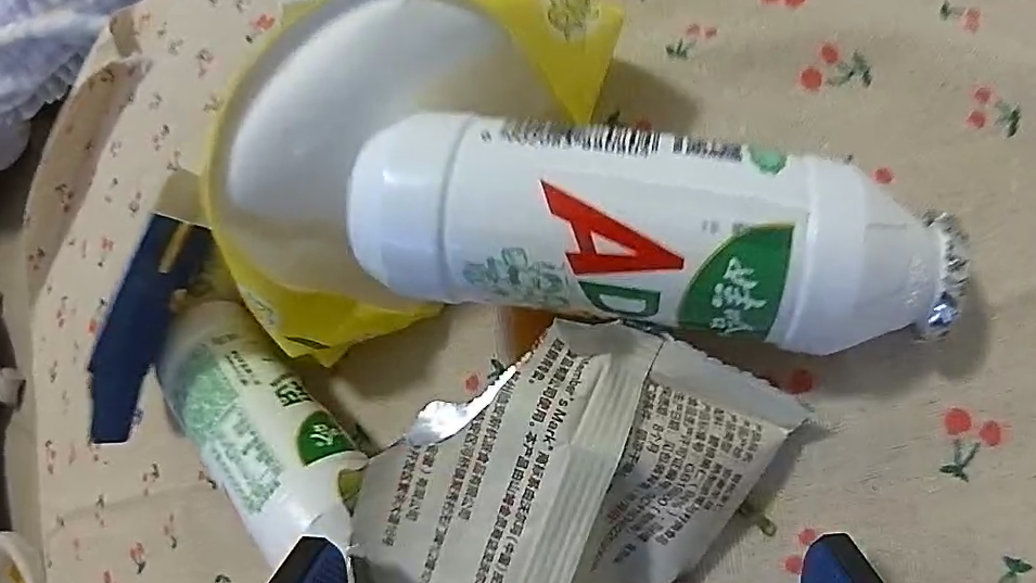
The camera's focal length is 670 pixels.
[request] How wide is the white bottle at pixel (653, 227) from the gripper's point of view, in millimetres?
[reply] About 33 millimetres.
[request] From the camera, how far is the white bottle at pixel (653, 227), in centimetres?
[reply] About 10.8 centimetres.
